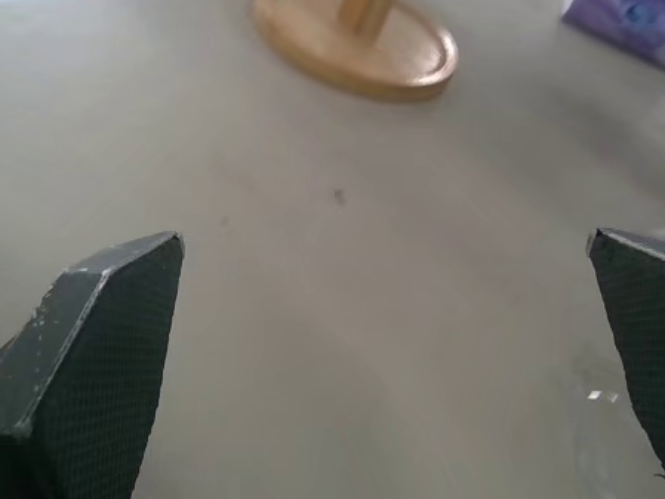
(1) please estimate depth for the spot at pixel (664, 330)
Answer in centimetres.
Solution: approximately 7.9 cm
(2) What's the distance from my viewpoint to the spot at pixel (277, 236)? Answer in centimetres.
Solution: approximately 20.6 cm
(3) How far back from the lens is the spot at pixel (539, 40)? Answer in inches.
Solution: approximately 17.5 in
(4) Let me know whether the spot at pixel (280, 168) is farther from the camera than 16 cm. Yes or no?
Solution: yes
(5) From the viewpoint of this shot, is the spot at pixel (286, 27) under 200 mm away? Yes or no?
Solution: no
